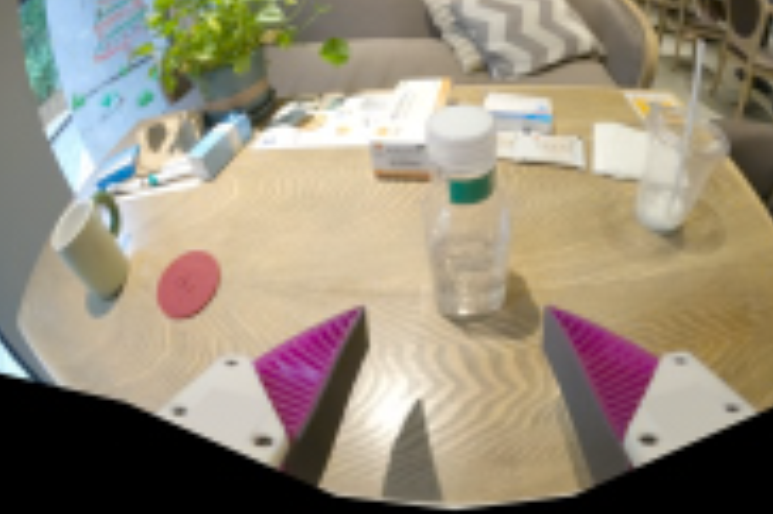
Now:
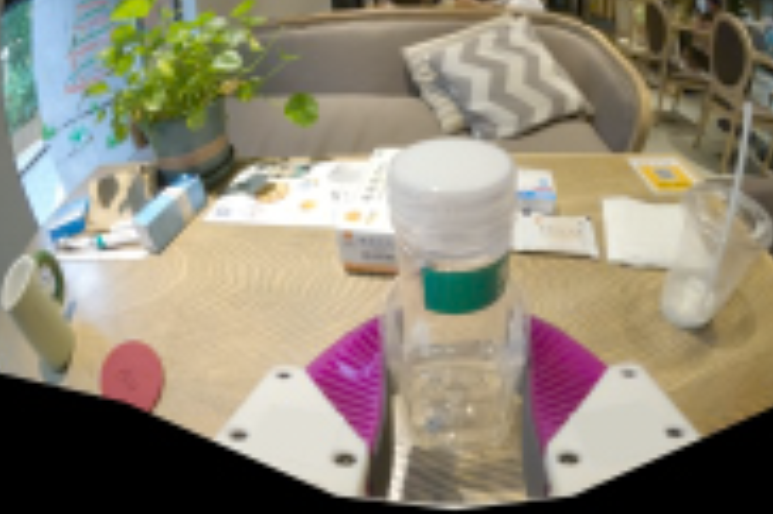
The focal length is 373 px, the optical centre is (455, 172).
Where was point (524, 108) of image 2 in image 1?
[538, 48]
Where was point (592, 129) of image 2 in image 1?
[604, 69]
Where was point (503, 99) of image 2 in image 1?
[519, 40]
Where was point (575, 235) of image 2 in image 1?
[566, 150]
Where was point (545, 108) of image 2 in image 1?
[558, 48]
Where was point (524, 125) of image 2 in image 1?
[539, 64]
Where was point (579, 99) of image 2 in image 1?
[592, 41]
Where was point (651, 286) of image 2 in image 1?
[629, 194]
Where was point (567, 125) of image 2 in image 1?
[579, 65]
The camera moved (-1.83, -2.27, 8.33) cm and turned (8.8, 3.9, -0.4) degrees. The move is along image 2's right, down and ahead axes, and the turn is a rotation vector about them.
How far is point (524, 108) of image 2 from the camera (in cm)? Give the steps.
Match in image 1: (538, 48)
Lens distortion: too large to triangulate
Depth ≈ 111.0 cm
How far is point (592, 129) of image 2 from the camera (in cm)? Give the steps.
Match in image 1: (604, 69)
Lens distortion: too large to triangulate
Depth ≈ 114.2 cm
